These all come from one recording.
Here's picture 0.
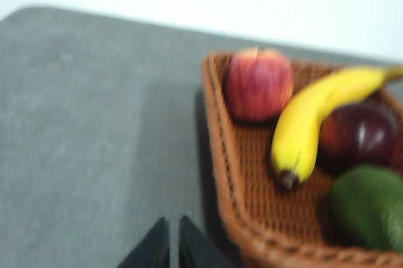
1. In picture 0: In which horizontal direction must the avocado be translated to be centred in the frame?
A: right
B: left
B
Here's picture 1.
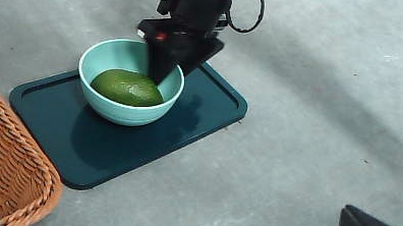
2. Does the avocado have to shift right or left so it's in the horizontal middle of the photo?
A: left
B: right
B
